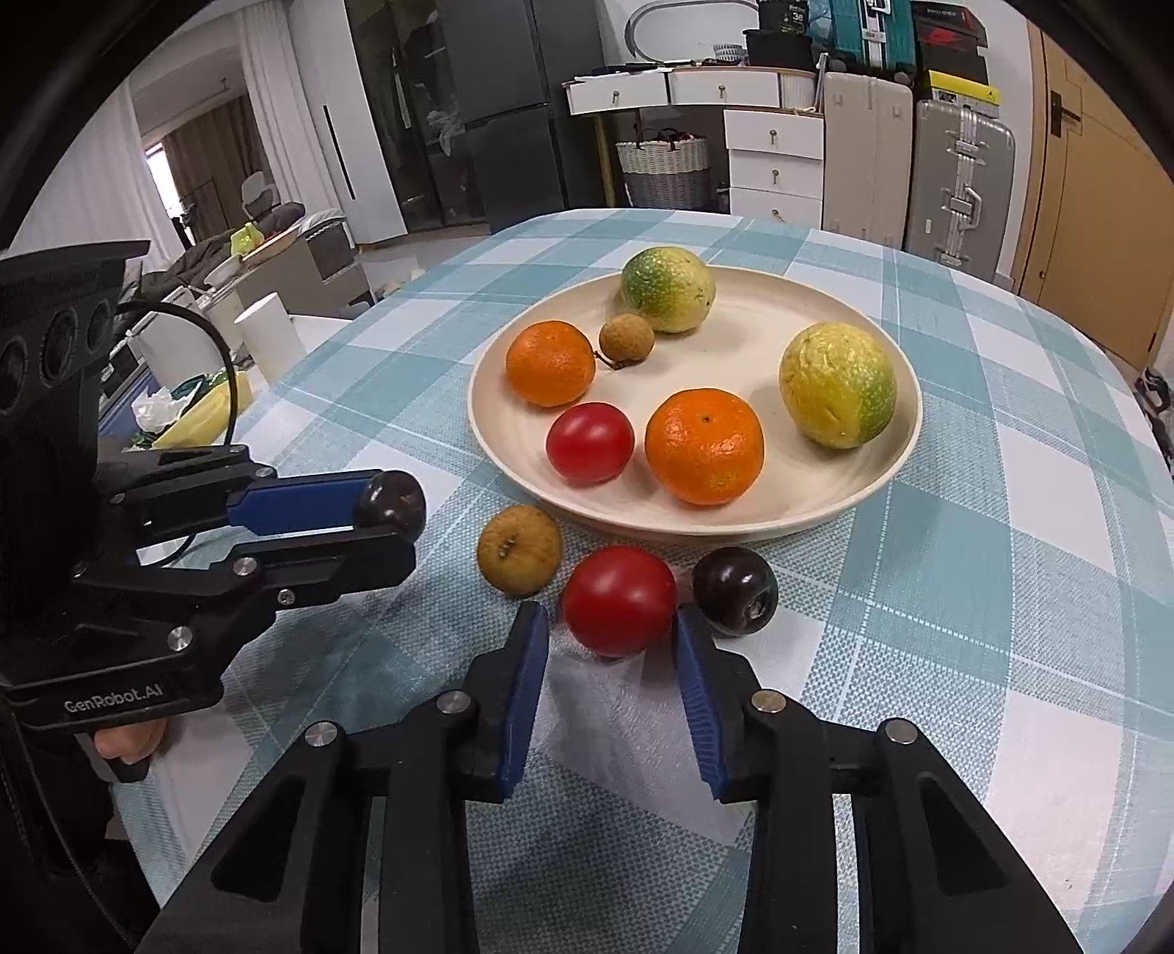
### Tell me the distance from the viewpoint to the brown fruit.
14.1 centimeters

### Tell me the distance from the viewpoint to the red tomato.
12.0 centimeters

### Measure the width of the brown fruit from the image.
2.8 centimeters

